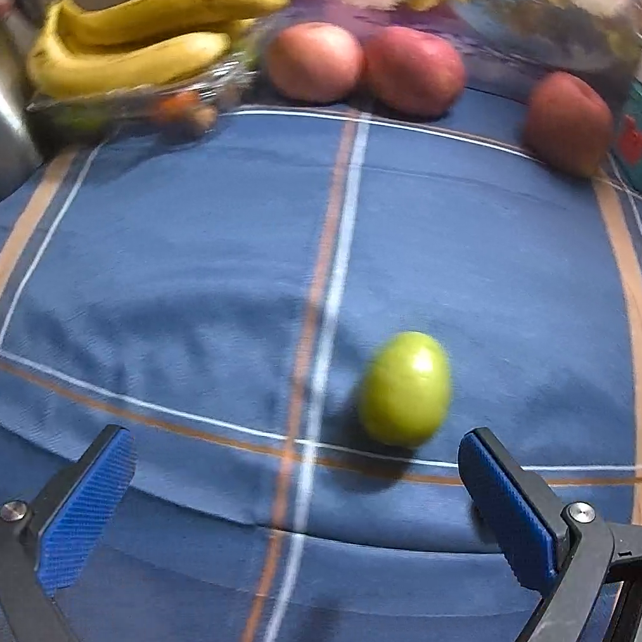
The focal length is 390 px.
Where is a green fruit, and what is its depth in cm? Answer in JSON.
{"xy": [405, 392], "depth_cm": 14.3}
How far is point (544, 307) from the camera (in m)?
0.188
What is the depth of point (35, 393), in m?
0.181
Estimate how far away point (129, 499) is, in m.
0.158
